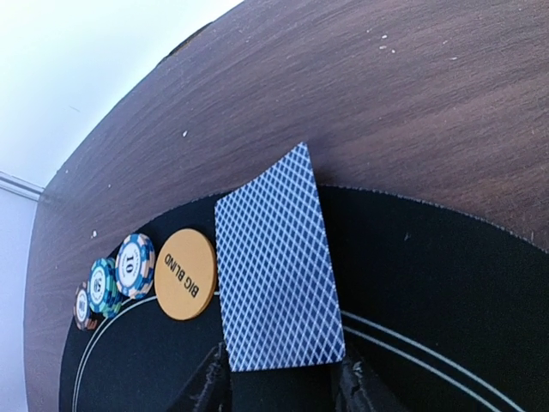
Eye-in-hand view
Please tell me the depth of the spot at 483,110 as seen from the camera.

9.3 cm

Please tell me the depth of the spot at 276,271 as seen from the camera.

11.2 cm

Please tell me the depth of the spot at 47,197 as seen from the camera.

40.9 cm

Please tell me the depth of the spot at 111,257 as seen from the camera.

19.3 cm

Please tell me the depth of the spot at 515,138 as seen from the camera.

8.4 cm

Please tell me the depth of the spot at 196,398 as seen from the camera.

6.0 cm

